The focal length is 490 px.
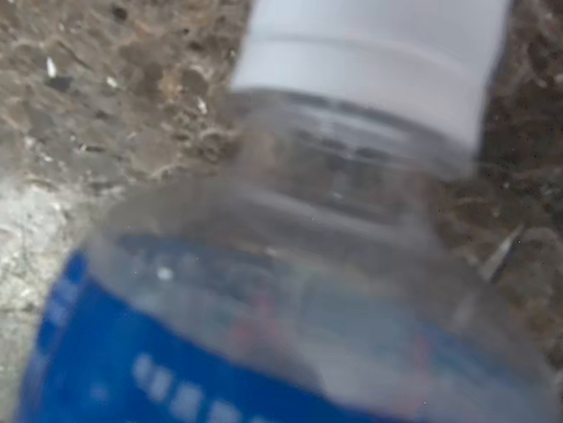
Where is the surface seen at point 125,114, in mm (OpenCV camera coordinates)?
(-31, -18, 93)

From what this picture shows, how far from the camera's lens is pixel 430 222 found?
0.334 feet

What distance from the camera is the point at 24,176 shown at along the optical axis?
9.2 cm

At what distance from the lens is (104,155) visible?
0.093 metres

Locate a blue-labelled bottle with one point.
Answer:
(286, 418)

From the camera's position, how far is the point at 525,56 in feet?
0.331

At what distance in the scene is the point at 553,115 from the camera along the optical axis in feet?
0.337

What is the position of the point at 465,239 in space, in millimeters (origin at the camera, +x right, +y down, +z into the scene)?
(36, 5, 103)

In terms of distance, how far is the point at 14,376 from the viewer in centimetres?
9.6

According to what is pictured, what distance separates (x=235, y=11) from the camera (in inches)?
3.68

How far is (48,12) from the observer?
0.089 metres
